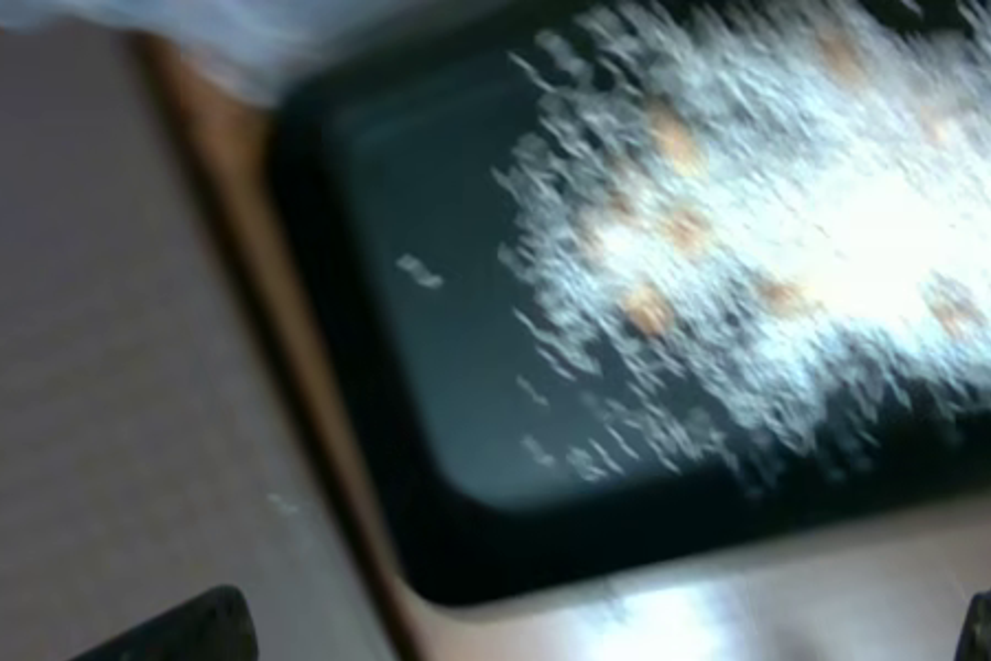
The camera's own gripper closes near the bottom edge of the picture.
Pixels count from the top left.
> With a tolerance of 4.1 centimeters, is the gripper pointed at the black tray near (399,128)?
no
